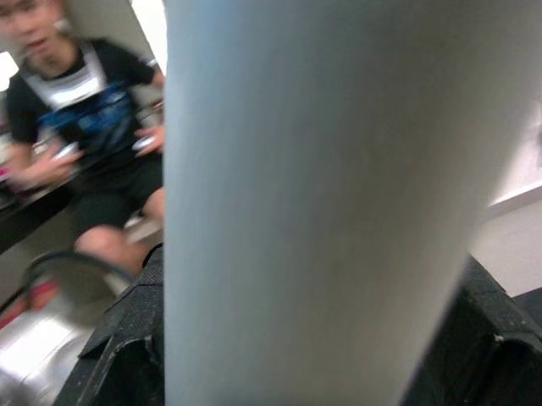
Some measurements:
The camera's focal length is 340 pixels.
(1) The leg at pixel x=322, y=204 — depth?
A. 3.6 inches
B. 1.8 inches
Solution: B. 1.8 inches
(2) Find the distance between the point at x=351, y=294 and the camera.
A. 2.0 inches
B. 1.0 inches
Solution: A. 2.0 inches
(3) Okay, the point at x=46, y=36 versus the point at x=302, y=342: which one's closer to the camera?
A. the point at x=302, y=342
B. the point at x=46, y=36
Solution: A. the point at x=302, y=342
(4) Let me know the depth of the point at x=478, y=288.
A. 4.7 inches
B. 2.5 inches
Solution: B. 2.5 inches
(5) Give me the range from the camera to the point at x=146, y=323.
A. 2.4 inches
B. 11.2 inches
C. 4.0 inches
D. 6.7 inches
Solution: A. 2.4 inches
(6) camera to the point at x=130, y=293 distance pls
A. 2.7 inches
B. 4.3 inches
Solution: A. 2.7 inches
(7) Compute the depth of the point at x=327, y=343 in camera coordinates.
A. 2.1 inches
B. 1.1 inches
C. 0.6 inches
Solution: A. 2.1 inches
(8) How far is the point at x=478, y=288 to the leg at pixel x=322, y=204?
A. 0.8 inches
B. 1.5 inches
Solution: B. 1.5 inches
